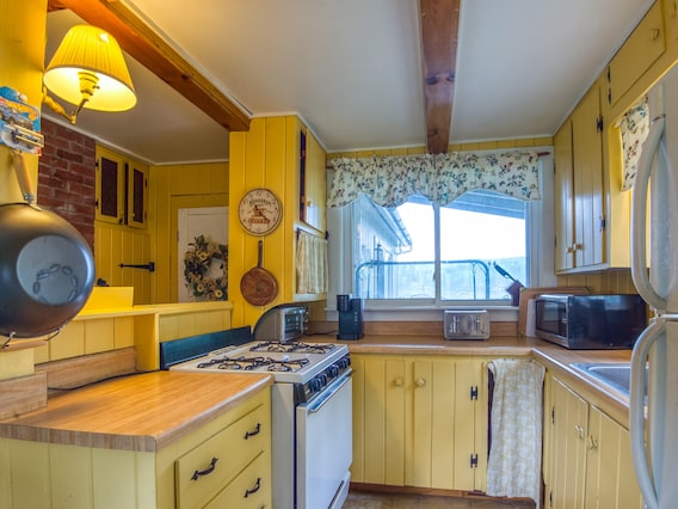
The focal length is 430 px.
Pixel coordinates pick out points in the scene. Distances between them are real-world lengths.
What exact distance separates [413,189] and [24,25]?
247cm

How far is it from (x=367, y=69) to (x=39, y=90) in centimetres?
140

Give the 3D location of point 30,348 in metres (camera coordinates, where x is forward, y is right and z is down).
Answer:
(1.20, -0.89, 0.27)

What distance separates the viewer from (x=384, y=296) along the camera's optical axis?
332 cm

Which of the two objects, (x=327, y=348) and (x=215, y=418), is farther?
(x=327, y=348)

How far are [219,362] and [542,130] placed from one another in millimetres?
2620

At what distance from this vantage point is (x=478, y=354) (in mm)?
2519

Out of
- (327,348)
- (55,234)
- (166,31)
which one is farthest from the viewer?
(327,348)

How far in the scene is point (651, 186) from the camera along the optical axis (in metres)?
0.97

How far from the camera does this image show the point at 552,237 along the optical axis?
3112 mm

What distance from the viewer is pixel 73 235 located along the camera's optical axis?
3.86 ft

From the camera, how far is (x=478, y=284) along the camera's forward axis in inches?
127

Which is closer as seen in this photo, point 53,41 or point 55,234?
point 55,234

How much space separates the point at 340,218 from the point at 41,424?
254 centimetres

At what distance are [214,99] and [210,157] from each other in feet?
4.52

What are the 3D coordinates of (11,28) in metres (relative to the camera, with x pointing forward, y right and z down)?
(1.18, -0.92, -0.64)

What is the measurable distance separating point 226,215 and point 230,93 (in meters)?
1.37

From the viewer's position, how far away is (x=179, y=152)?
3.42 m

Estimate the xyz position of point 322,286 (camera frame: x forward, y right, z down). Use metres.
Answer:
(3.18, -0.12, 0.23)

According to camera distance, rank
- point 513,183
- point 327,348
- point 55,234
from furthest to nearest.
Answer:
point 513,183 > point 327,348 > point 55,234

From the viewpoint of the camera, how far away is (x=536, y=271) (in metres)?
3.13

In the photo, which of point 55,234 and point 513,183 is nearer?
point 55,234

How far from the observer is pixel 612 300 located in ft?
7.59
